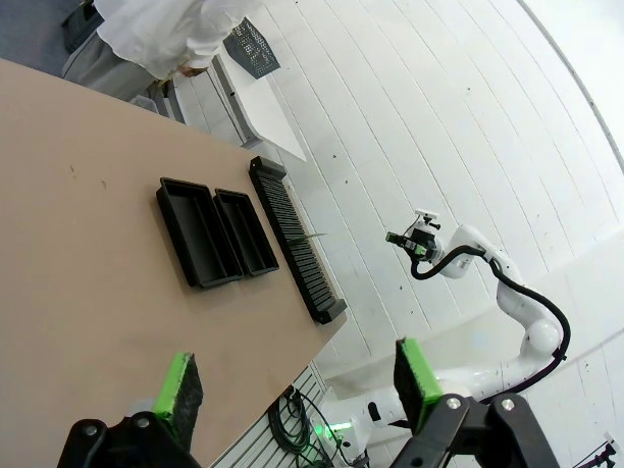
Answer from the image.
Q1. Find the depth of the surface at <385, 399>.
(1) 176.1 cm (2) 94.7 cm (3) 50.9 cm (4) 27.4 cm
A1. (2) 94.7 cm

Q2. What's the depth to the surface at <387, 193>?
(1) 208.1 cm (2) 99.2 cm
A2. (1) 208.1 cm

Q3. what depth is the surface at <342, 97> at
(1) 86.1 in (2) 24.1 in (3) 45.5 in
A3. (1) 86.1 in

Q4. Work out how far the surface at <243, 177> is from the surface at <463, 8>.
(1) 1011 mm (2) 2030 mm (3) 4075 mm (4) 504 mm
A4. (2) 2030 mm

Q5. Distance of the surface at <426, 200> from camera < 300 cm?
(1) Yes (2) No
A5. (1) Yes

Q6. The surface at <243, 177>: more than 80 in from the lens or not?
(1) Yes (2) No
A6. (2) No

